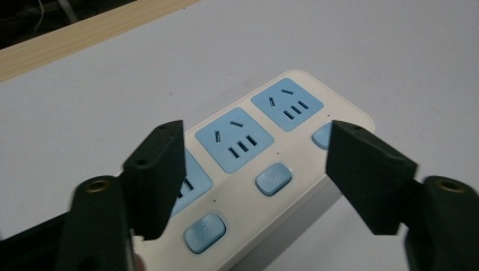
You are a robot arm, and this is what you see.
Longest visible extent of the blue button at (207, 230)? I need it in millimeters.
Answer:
17 millimeters
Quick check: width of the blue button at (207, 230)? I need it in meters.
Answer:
0.012 meters
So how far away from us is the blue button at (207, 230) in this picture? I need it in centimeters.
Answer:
11.1 centimeters
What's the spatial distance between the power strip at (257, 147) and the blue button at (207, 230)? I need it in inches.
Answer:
2.0 inches
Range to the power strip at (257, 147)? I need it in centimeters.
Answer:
13.6 centimeters
